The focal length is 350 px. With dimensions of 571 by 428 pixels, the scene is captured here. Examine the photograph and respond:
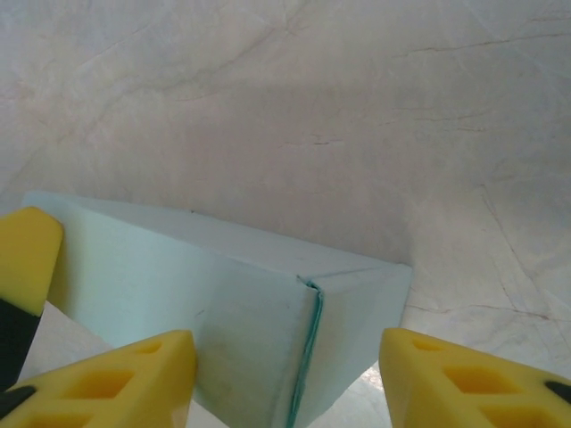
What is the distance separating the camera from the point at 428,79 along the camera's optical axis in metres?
0.160

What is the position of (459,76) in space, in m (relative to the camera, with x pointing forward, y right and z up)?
(0.154, 0.079, 0.061)

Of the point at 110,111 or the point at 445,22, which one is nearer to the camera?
the point at 445,22

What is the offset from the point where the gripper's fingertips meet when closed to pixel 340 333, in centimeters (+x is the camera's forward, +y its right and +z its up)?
(0.2, 1.5, 0.3)

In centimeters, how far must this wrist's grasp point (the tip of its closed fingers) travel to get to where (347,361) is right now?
2.7

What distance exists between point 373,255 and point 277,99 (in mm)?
104

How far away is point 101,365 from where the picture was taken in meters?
0.071

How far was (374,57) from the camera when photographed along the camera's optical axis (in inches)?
6.84

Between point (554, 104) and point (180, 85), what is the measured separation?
0.216 m

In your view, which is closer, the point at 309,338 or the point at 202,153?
the point at 309,338

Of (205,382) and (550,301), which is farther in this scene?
(550,301)

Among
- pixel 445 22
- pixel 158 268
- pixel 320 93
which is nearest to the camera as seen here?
pixel 158 268

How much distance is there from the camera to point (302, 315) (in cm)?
7.8

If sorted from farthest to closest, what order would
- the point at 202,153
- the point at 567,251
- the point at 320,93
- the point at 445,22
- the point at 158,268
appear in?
the point at 202,153 > the point at 320,93 > the point at 445,22 > the point at 567,251 > the point at 158,268

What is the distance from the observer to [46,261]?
125mm

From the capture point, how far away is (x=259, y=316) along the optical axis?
84 millimetres

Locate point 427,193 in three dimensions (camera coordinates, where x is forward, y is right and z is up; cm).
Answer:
(16.2, 6.8, 1.0)

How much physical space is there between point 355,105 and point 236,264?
12.3 cm

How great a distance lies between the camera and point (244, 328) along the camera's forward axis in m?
0.086

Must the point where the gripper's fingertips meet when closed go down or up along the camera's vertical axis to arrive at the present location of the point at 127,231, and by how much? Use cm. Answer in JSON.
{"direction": "up", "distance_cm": 3.0}

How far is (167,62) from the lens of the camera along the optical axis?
255 mm

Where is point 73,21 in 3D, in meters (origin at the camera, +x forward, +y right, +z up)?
(0.323, -0.193, 0.180)

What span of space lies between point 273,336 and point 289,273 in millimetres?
15

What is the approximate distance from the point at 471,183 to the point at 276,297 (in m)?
0.114

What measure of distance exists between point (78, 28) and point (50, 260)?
287mm

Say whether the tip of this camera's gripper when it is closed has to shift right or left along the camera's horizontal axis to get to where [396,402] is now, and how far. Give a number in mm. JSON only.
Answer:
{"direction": "right", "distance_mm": 25}

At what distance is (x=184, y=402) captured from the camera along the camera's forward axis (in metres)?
0.083
